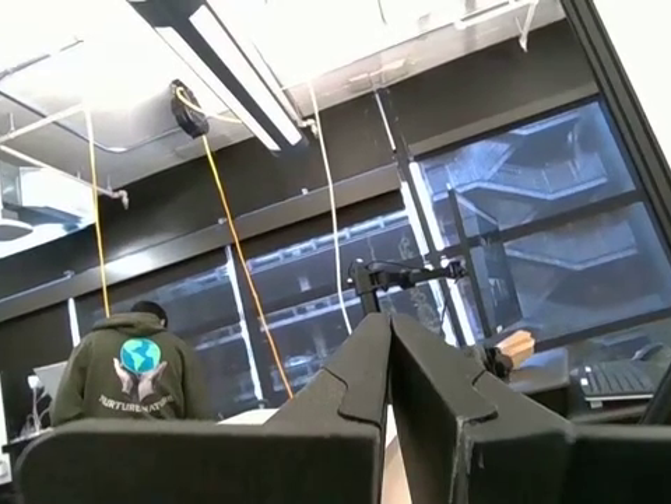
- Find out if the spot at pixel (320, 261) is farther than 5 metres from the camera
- no
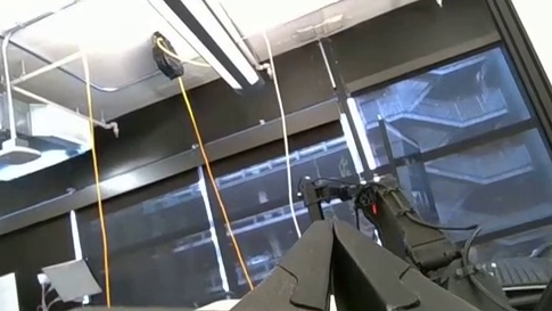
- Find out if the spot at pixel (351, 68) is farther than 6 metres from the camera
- no
